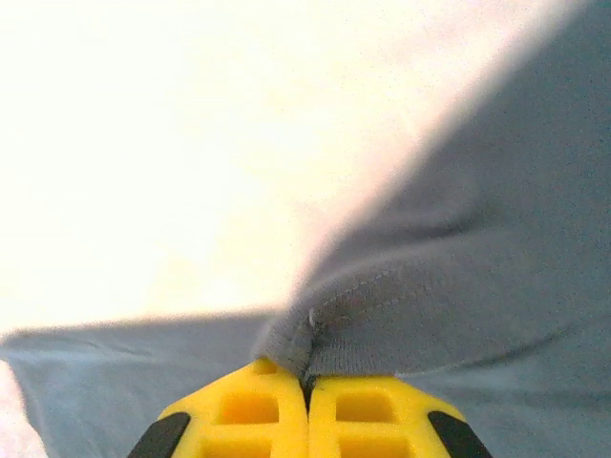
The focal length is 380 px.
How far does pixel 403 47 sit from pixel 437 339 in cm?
10.8

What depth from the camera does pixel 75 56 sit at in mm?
205

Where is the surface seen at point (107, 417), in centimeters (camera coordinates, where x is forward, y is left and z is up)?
(30.6, 15.9, -15.4)

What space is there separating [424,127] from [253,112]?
0.07 metres

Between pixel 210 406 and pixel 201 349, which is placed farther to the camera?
pixel 201 349

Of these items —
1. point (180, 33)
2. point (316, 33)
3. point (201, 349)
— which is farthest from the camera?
point (201, 349)

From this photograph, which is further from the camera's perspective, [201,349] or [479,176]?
[201,349]

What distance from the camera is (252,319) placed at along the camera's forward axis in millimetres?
195

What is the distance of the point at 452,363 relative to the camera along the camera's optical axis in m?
0.15

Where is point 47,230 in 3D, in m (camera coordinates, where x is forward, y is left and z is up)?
(0.270, 0.185, 0.000)

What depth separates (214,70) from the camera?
0.541 feet

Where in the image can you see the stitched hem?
(382, 324)

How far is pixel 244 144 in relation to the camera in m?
0.17

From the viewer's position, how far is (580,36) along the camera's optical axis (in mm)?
104

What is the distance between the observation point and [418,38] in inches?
4.85

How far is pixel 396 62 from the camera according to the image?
0.421 ft

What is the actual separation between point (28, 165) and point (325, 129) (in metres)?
0.23

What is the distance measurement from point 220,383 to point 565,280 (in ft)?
0.38
